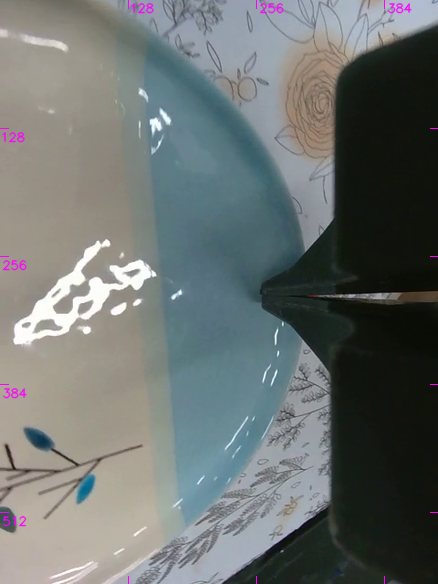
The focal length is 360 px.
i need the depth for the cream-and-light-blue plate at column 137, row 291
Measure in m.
roughly 0.126 m

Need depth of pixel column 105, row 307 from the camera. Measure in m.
roughly 0.123 m

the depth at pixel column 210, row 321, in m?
roughly 0.143 m

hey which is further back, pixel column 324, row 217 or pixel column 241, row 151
pixel column 324, row 217

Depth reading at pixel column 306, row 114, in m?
roughly 0.142 m

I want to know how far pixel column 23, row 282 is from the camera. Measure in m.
roughly 0.110 m

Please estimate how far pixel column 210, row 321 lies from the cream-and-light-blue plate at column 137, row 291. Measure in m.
roughly 0.033 m

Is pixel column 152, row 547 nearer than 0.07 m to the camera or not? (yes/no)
no

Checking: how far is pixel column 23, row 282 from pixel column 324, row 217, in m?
roughly 0.121 m

